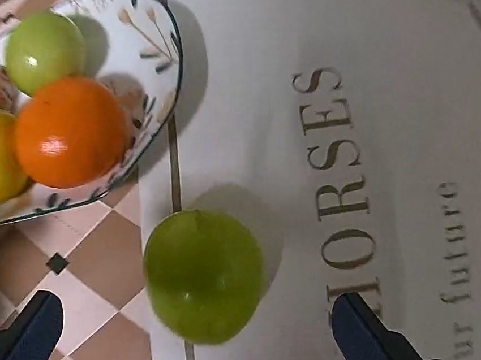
Q: Which edge of the photo, right or left, is the oval patterned plate at pixel (131,31) nearer to?
A: left
Q: Measured horizontally, which side edge of the photo is a longer distance from the oval patterned plate at pixel (131,31): right or left?
A: right
